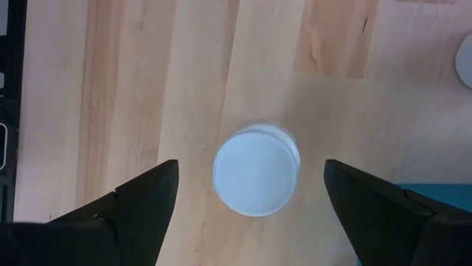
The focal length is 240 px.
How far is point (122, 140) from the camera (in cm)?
19.3
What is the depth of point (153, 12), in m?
0.180
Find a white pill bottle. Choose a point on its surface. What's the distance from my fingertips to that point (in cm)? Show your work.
Where the fingertips would meet: at (257, 172), depth ≈ 10.9 cm
White pill bottle: at (257, 171), depth ≈ 9.8 cm
Ahead = object depth - fingertip depth = 9.8 - 10.9 = -1.1 cm
Right of the fingertips ≈ -0.1 cm
Down from the fingertips ≈ -0.2 cm
Distance = sqrt(ahead^2 + right^2 + down^2) = sqrt((-1.1)^2 + (-0.1)^2 + (-0.2)^2) = 1.1 cm
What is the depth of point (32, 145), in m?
0.215
